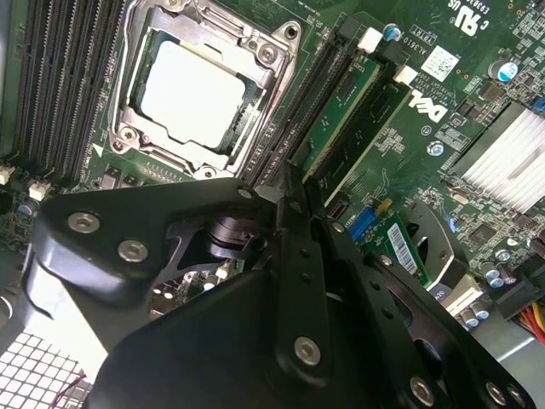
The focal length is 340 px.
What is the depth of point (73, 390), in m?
0.19
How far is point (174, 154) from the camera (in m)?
0.18
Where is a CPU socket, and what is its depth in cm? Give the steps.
Position in the image: (203, 80)
Edge pixels: (120, 69), (275, 107)
Apparent size = sqrt((275 - 120)^2 + (107 - 69)^2) = 160 px
Actual size ≈ 7.7 cm
Distance from the camera = focal length * actual size / apparent size = 340 * 7.7 / 160 = 16.4 cm
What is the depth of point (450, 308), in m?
0.21
